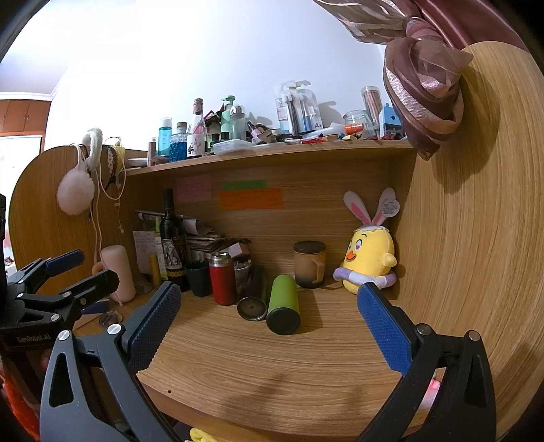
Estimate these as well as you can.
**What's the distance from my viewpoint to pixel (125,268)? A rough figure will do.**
0.47 m

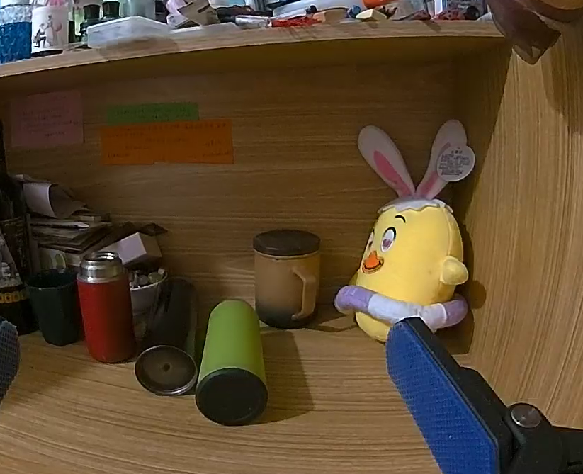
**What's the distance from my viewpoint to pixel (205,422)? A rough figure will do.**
0.39 m

